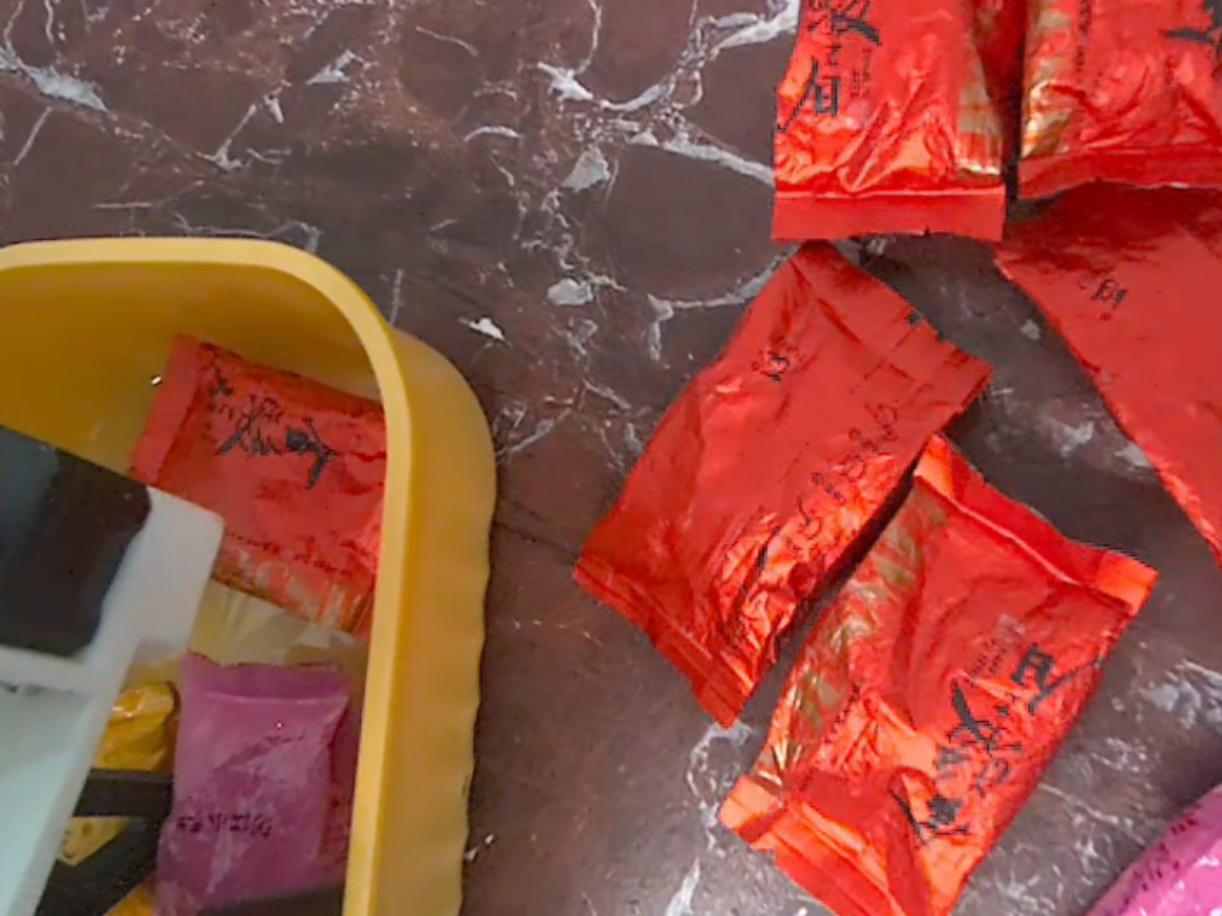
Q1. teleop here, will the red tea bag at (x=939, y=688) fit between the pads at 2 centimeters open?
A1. nope

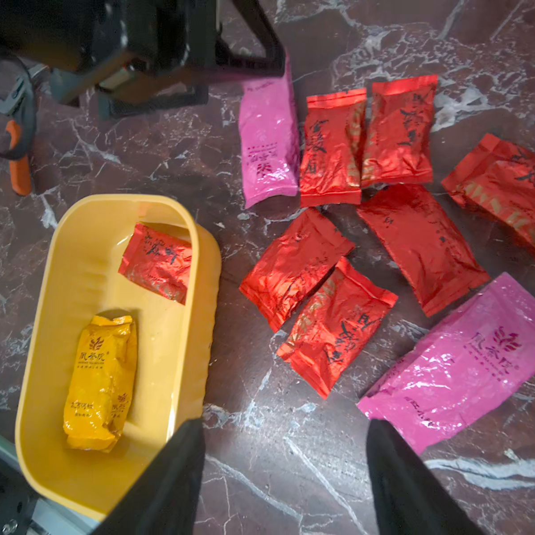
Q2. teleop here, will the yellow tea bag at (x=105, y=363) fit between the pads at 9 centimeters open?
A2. yep

